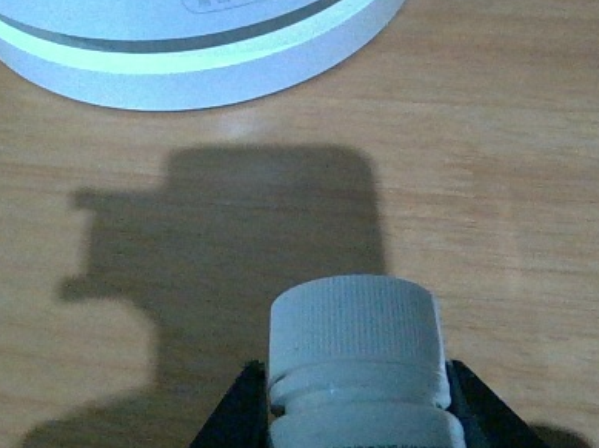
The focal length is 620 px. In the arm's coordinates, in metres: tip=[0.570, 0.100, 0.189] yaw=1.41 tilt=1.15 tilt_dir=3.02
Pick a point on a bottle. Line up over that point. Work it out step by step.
Bottle: pixel (359, 382)
Going straight down, the gripper lands at: (350, 386)
Error right in the picture ≈ 0.001 m
Error up in the picture ≈ -0.006 m
Picture right, in the arm's axes = (cos(yaw), sin(yaw)) = (cos(1.41), sin(1.41)) = (0.160, 0.987)
Picture up, in the arm's axes = (-sin(yaw), cos(yaw)) = (-0.987, 0.160)
Move = error right × picture right + error up × picture up = 0.001 × (0.160, 0.987) + (-0.006) × (-0.987, 0.160) = (0.006, 0.000) m
Target = tip + move = (0.570, 0.100) + (0.006, 0.000) = (0.576, 0.100) m
Length of the move = √(0.006² + 0.000²) = 0.006 m
Lined up to begin with (within 0.02 m)? 0.006 < 0.02, so yes
